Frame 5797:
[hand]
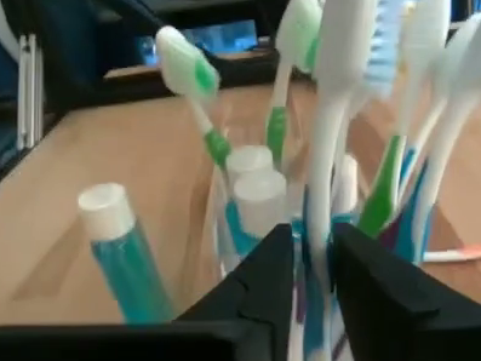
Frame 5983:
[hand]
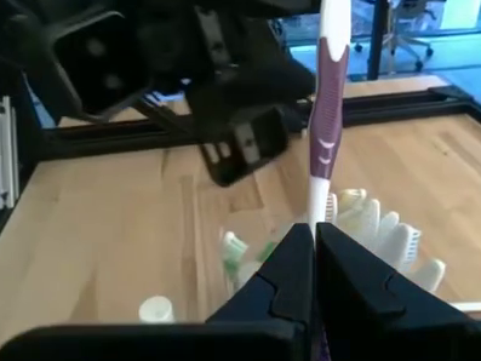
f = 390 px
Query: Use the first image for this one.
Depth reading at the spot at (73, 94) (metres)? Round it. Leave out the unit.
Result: 0.57
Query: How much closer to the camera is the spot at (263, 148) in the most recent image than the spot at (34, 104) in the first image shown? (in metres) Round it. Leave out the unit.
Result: 0.27
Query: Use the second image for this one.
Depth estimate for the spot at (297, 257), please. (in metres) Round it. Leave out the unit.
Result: 0.08
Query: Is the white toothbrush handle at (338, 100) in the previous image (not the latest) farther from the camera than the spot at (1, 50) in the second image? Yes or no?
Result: No.
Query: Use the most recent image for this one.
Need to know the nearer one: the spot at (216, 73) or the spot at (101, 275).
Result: spot at (216, 73)
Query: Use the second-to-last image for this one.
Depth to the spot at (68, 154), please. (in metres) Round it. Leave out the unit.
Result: 0.46
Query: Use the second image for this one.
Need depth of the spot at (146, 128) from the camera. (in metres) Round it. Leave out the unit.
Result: 0.66
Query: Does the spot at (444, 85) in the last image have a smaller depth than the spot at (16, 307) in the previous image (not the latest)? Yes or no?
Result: No.
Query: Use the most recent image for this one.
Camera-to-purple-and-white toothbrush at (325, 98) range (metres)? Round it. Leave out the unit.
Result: 0.11
